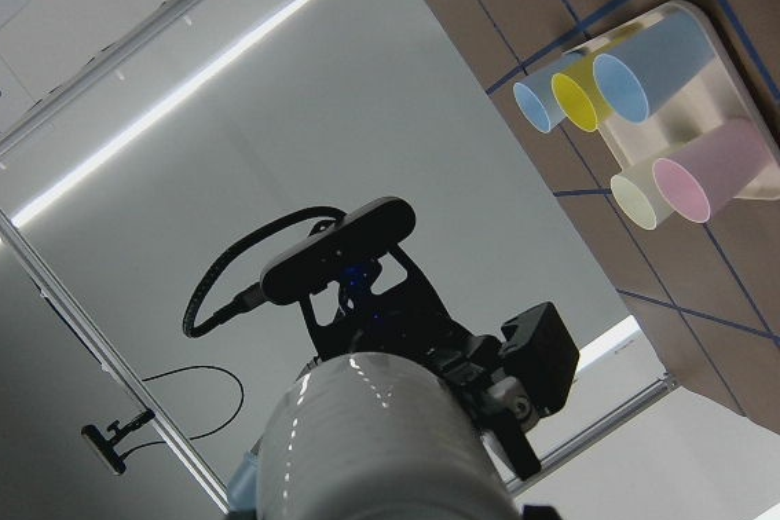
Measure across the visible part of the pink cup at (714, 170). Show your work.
Actual size ≈ 6.6 cm
Edges: (696, 138), (730, 198)
Size in pixels = √((730 - 696)² + (198 - 138)²) = 69 px
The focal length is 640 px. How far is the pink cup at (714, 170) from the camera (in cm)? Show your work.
Distance = focal length · actual size / size in pixels = 640 · 6.6 / 69 = 61.2 cm
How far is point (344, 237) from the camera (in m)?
0.327
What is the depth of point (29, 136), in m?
1.273
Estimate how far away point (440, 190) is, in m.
2.356
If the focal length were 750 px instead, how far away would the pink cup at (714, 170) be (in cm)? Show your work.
Distance = focal length · actual size / size in pixels = 750 · 6.6 / 69 = 71.7 cm
